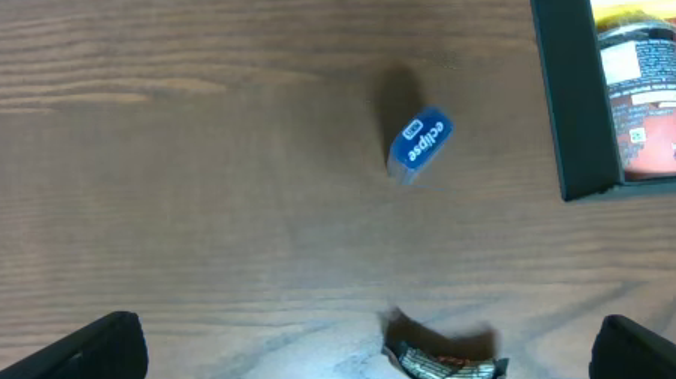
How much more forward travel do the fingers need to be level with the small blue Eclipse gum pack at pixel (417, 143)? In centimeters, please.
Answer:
19.2cm
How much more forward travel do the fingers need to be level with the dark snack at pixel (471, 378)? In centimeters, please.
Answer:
14.7cm
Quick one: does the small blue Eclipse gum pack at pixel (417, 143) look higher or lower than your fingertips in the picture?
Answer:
higher
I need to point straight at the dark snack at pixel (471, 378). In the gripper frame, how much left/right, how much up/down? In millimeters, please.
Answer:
69mm to the right, 183mm down
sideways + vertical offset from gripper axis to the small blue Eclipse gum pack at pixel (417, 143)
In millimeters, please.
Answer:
32mm to the right, 41mm down
